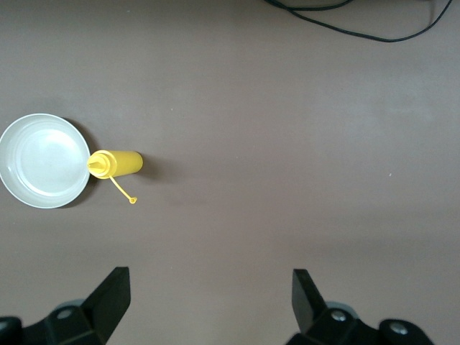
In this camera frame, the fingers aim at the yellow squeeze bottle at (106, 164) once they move up.
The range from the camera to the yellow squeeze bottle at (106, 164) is forty-five centimetres.
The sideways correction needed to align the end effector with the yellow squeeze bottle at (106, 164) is nineteen centimetres to the left.
